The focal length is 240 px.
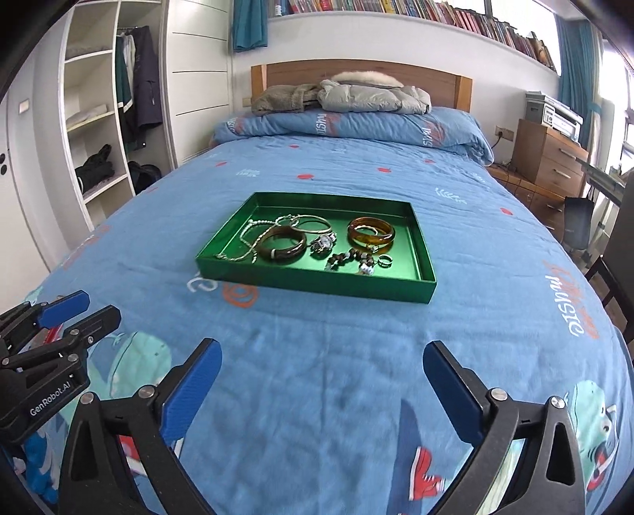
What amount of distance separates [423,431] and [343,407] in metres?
0.07

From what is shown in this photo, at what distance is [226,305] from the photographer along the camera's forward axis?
27.0 cm

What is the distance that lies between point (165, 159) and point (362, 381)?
5.348ft

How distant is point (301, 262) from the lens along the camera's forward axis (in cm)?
33.1

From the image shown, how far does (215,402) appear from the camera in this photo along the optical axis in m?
0.19

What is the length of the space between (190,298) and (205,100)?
5.511 ft

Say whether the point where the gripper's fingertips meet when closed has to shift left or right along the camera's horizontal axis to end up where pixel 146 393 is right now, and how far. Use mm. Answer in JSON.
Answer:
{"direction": "left", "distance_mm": 61}

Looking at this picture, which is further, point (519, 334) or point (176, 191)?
point (176, 191)

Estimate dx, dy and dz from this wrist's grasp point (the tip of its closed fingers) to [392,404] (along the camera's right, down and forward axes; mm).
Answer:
(59, 80, 54)

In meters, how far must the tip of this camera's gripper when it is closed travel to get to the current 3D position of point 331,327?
0.12

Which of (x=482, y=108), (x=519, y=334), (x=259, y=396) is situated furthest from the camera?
(x=482, y=108)

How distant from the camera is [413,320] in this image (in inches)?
9.98

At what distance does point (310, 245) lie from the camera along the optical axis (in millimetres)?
363

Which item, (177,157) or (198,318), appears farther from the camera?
(177,157)

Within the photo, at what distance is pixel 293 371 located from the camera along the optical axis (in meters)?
0.21

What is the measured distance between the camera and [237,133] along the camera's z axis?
3.757ft

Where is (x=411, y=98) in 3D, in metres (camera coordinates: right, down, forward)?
(0.465, -0.898, 0.982)

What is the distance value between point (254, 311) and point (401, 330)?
0.533 feet

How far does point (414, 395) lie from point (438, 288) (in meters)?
0.15

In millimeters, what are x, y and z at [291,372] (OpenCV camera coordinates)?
(-29, 95, 212)

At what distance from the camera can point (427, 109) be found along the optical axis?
1.02 metres

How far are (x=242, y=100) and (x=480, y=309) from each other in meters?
2.07

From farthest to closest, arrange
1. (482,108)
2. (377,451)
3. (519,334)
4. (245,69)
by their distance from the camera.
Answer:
(245,69), (482,108), (519,334), (377,451)

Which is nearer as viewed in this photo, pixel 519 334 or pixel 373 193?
pixel 519 334

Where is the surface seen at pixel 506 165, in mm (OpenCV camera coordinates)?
(1367, -778, 1312)

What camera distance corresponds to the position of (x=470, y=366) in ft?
0.67

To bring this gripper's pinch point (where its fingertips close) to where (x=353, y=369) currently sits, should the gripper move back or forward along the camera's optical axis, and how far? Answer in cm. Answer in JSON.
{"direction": "forward", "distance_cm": 8.3}
